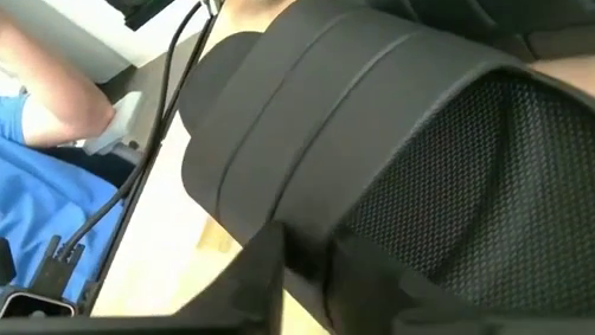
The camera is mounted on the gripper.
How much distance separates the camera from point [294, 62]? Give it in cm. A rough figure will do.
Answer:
11 cm
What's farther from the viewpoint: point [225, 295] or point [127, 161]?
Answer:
point [127, 161]
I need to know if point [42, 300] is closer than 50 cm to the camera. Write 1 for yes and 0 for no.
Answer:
1
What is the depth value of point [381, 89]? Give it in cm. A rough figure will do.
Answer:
10 cm
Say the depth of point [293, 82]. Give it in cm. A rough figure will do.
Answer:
11 cm
